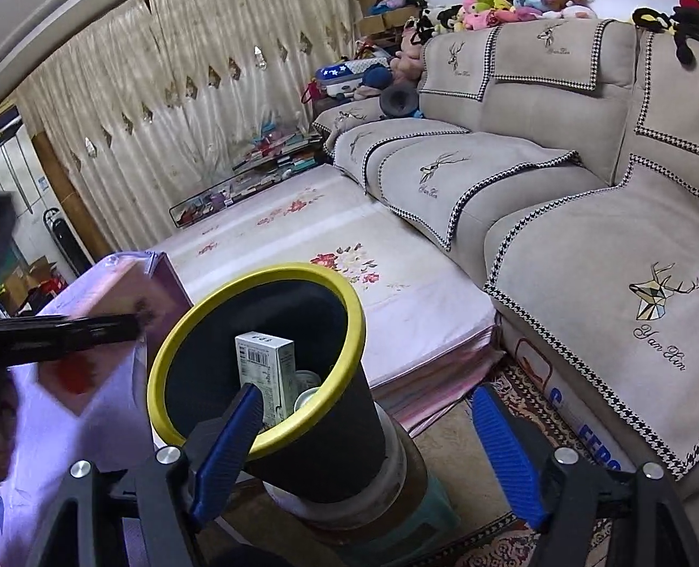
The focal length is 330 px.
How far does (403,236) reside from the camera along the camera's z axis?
1265 millimetres

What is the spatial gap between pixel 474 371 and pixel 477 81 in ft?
4.389

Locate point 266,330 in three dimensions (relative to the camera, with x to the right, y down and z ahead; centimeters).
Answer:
(-10.3, 5.7, 40.1)

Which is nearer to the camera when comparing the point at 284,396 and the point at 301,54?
the point at 284,396

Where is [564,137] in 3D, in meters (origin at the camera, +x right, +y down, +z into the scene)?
(0.740, -0.528, 0.902)

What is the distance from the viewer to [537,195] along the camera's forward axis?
0.762m

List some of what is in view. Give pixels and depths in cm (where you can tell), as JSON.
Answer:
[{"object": "white box", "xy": [264, 360], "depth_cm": 36.0}, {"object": "bin", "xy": [170, 349], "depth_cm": 32.5}, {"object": "pale flowered mat", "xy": [342, 268]}, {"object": "pink carton", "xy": [105, 296]}, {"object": "beige sofa", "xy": [613, 220], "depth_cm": 54.8}]

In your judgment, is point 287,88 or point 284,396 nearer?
point 284,396

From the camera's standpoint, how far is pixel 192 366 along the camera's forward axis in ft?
1.139

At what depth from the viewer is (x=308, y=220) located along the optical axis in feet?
5.409

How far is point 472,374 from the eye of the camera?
0.866m

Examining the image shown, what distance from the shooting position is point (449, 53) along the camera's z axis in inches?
55.59

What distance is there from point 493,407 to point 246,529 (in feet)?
3.085

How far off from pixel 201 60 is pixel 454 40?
1941 millimetres

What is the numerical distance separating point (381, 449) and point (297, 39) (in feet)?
9.429

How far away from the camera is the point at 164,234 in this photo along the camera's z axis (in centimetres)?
261.0

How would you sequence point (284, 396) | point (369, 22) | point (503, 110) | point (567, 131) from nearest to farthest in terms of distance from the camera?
point (284, 396) → point (567, 131) → point (503, 110) → point (369, 22)

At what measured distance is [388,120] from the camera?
173.6 cm
